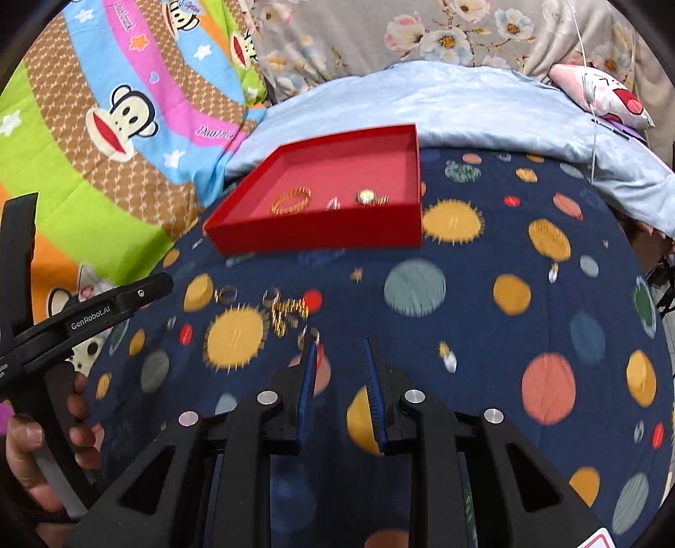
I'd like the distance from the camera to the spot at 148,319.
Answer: approximately 27.1 centimeters
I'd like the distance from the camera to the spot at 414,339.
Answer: approximately 17.6 centimeters
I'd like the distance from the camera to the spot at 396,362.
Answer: approximately 16.9 centimeters
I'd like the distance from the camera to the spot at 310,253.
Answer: approximately 25.7 centimeters
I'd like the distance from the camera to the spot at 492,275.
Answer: approximately 18.9 centimeters
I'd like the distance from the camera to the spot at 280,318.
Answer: approximately 22.1 centimeters
